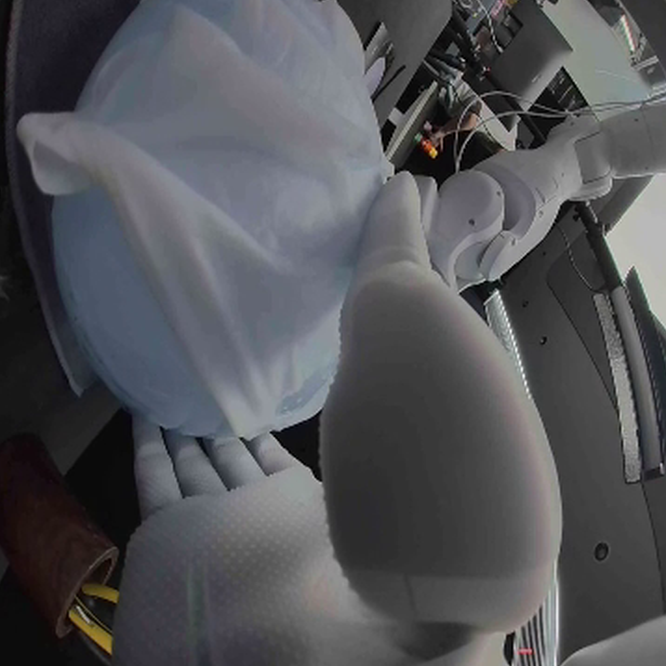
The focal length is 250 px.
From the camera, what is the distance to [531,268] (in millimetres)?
2143

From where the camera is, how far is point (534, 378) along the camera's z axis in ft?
5.092

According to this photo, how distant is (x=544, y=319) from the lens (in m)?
1.711

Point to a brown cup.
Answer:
(41, 547)

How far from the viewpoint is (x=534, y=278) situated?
203.0 cm

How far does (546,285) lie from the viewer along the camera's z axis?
184.1 cm

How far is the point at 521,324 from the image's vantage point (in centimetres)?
194.4
